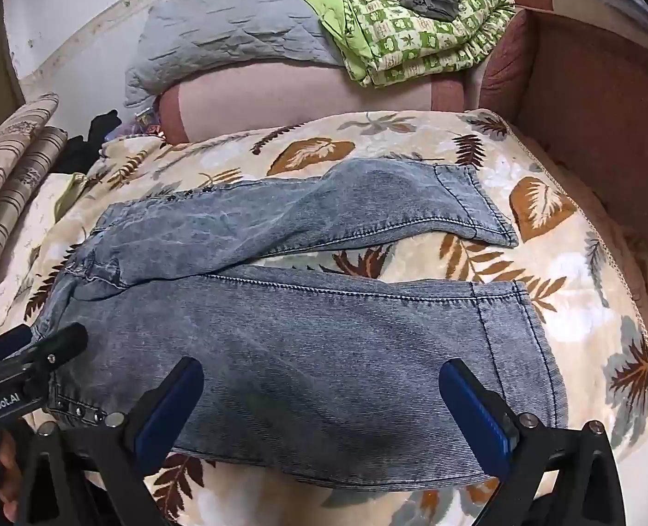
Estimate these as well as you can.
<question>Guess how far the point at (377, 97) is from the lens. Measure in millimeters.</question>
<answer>561 millimeters.</answer>
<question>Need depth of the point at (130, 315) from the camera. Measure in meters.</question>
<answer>0.248 meters.</answer>
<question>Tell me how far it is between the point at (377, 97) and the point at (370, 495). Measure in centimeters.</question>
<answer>68.3 centimeters.</answer>
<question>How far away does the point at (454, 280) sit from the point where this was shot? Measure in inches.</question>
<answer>9.4 inches.</answer>
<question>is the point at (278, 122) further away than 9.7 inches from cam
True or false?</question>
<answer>True.</answer>
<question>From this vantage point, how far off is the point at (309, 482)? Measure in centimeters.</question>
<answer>14.6 centimeters.</answer>
